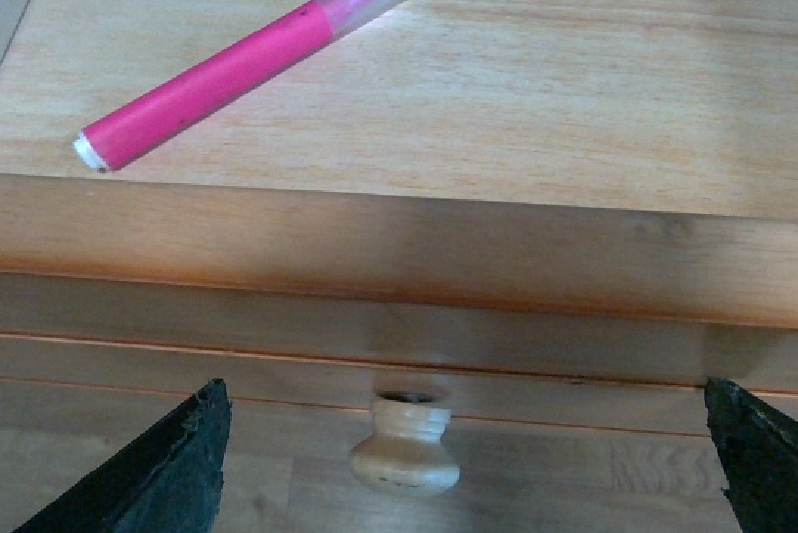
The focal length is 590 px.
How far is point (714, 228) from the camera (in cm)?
7.8
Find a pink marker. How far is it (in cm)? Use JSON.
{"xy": [182, 101], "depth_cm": 19.1}
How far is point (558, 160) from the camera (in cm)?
18.9
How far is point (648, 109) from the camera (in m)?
0.196
